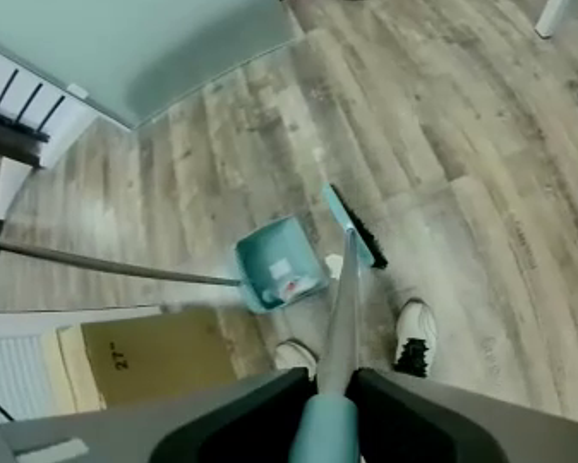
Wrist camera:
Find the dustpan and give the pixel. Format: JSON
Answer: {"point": [282, 266]}
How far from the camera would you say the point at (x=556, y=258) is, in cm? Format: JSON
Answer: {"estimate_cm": 47.0}
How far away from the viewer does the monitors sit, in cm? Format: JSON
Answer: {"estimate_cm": null}
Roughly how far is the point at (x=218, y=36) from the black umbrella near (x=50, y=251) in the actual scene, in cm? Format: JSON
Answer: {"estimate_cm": null}
